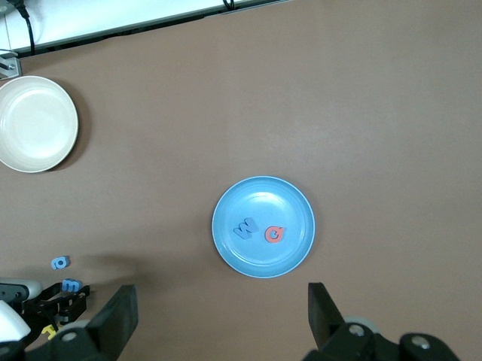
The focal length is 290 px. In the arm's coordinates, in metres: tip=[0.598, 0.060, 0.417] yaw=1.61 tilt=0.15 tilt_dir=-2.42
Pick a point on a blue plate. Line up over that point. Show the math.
Blue plate: pixel (263, 218)
Going straight down, the gripper lands at: (254, 210)
Error right in the picture ≈ 0.017 m
Error up in the picture ≈ -0.015 m
Picture right, in the arm's axes = (cos(yaw), sin(yaw)) = (cos(1.61), sin(1.61)) = (-0.039, 0.999)
Picture up, in the arm's axes = (-sin(yaw), cos(yaw)) = (-0.999, -0.039)
Move = error right · picture right + error up · picture up = 0.017 · (-0.039, 0.999) + (-0.015) · (-0.999, -0.039) = (0.014, 0.018) m
Target = tip + move = (0.598, 0.060) + (0.014, 0.018) = (0.612, 0.078) m
Distance to move = √(0.014² + 0.018²) = 0.023 m
Lined up before moving (within 0.02 m)? 0.023 ≥ 0.02, so no
